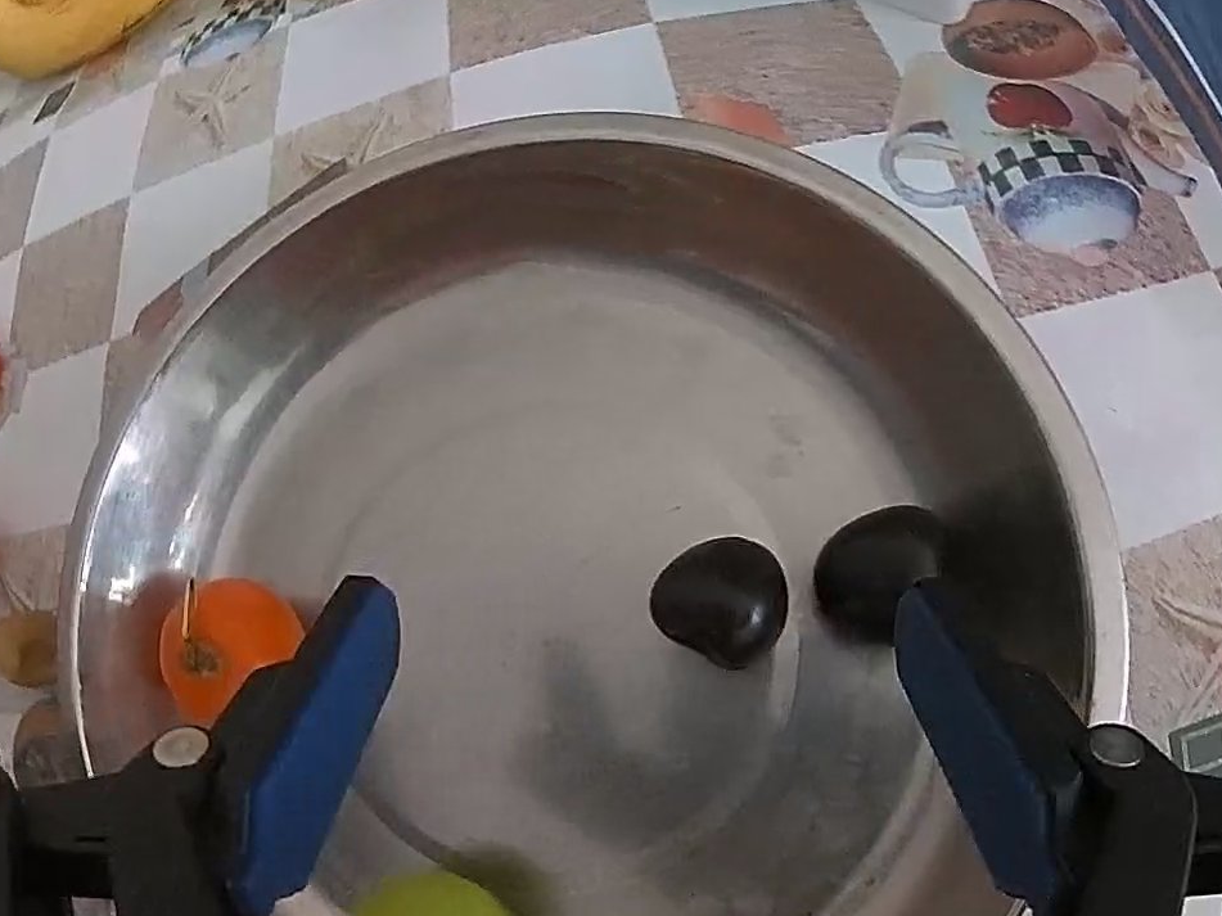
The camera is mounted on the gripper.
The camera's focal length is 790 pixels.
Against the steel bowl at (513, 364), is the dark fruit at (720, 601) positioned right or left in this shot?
right
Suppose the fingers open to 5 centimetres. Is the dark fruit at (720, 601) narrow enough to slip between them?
Yep
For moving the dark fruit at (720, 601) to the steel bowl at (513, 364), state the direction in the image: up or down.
up
